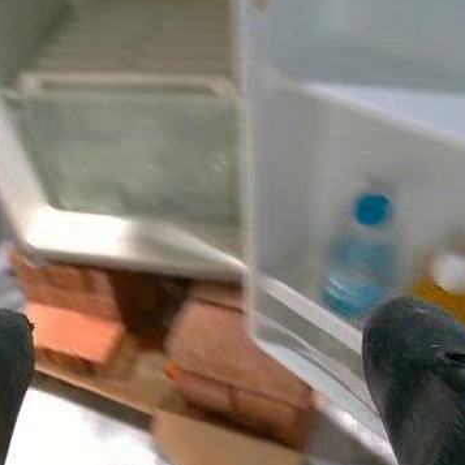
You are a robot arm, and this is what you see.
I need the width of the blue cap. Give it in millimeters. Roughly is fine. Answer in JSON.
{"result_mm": 26}
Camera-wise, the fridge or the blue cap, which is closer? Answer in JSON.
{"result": "fridge"}
